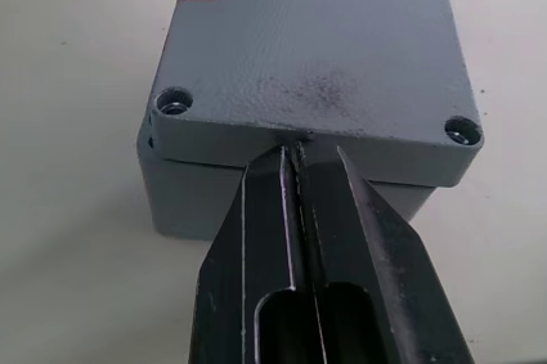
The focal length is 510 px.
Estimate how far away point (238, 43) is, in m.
0.11
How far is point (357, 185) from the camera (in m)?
0.08
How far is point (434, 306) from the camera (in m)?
0.06
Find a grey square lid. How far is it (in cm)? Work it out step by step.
Pixel: (310, 35)
Edge pixels: (168, 38), (465, 68)
Size in pixels = sqrt((465 - 168)^2 + (68 - 38)^2) = 299 px
Real size: about 6.7 cm
Distance from the camera = focal length * real size / size in pixels = 510 * 6.7 / 299 = 11.4 cm
